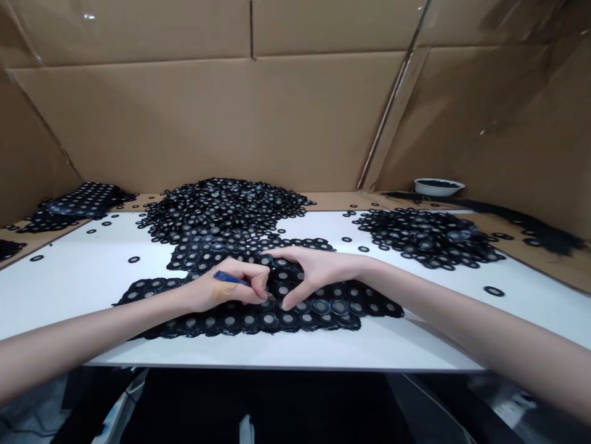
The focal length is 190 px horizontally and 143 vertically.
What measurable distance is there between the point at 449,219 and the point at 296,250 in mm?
337

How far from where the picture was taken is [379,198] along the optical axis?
656 millimetres

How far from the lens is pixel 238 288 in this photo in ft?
0.638

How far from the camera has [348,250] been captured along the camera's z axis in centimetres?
39.4

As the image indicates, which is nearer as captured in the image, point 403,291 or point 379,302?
point 403,291

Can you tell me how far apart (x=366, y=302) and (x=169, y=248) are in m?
0.343

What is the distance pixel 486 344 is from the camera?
21.5cm

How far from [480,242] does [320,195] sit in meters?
0.376

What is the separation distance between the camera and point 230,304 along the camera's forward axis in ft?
0.773

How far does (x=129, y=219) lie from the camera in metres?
0.422

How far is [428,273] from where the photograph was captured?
35.6 cm

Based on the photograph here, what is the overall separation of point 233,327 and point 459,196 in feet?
2.580

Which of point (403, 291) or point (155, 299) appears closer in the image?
point (155, 299)

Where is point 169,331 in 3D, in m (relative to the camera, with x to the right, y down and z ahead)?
(-0.142, 0.165, 0.194)

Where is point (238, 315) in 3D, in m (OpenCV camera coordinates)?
(-0.069, 0.149, 0.223)

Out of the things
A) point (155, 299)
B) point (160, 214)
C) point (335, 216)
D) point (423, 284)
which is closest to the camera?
point (155, 299)

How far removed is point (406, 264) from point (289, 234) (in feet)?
0.682

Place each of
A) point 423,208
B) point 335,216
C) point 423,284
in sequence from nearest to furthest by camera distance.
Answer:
point 423,284 → point 335,216 → point 423,208

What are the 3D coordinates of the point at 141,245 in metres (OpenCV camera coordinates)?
(-0.312, 0.063, 0.334)

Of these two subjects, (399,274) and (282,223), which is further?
(282,223)

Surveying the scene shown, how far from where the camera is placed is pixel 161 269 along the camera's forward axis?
28.0 cm

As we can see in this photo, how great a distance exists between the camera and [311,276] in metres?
0.234

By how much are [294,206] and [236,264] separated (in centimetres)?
36.2
